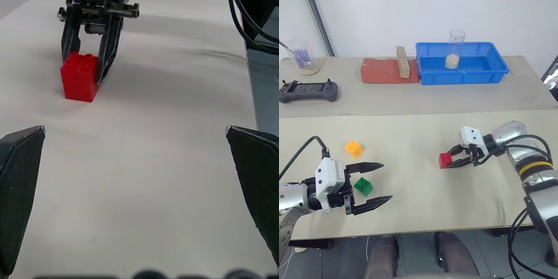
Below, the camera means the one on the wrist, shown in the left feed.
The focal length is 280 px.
the red cube at (79,77) physical width: 3.5 cm
the red cube at (79,77) max extent: 5.0 cm
estimated depth of the red cube at (79,77): 27.1 cm
